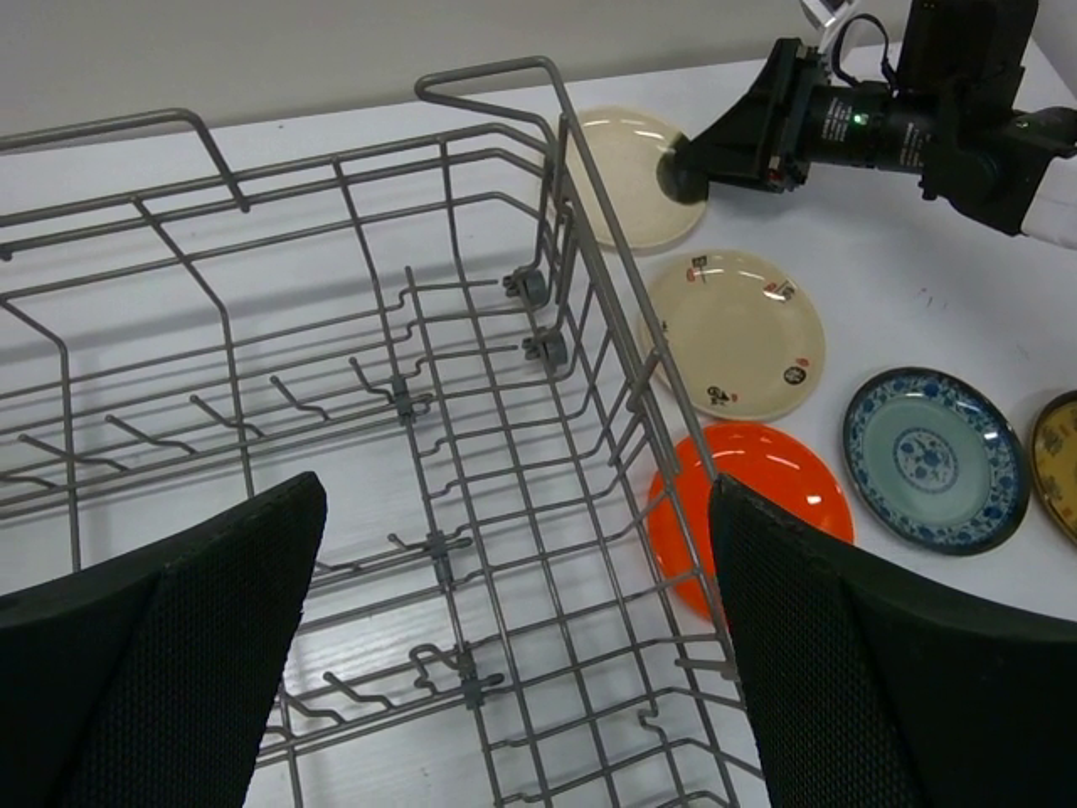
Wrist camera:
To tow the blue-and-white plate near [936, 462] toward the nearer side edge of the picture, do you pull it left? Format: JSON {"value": "no"}
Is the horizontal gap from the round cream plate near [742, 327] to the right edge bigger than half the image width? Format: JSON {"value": "no"}
